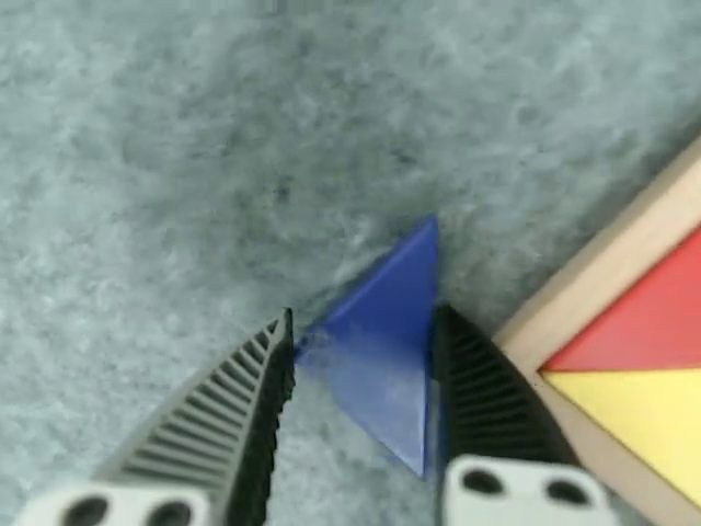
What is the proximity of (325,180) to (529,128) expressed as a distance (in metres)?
0.046

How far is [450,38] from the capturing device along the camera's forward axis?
104 millimetres

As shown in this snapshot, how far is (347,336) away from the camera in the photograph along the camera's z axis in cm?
11.6

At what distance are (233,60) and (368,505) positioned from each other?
0.383 ft

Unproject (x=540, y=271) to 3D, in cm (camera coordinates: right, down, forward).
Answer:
(4.6, 0.3, 11.5)

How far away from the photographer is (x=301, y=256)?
120 mm

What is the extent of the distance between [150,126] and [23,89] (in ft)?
0.102

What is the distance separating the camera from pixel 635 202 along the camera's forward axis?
0.351ft

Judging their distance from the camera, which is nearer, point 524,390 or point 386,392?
point 524,390

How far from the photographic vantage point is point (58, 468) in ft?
0.469

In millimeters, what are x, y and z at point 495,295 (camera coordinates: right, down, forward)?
(37, 9, 118)

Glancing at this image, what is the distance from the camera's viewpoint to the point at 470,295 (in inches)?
4.70

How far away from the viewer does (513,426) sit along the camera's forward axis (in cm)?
8.6

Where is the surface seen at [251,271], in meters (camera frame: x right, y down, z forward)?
(-0.022, 0.003, 0.122)

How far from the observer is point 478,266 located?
0.117 m

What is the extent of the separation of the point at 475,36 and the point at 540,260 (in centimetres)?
5.1

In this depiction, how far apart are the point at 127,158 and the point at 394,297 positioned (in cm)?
7.1

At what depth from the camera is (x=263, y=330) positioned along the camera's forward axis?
0.365 feet

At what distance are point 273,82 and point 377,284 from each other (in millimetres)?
51

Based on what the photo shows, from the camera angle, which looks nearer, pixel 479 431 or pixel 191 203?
pixel 479 431

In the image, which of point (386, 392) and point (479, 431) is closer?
point (479, 431)
